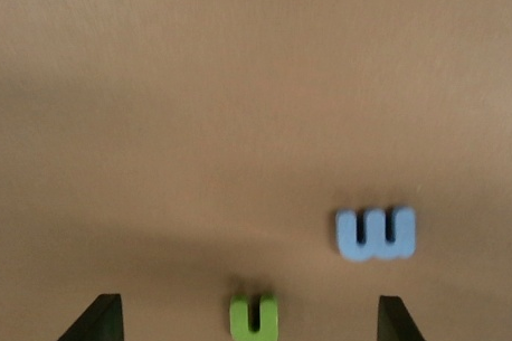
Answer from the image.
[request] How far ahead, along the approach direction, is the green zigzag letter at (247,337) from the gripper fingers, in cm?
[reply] 4.1 centimeters.
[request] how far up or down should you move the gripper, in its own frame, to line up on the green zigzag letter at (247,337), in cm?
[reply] Down by 2.8 centimeters.
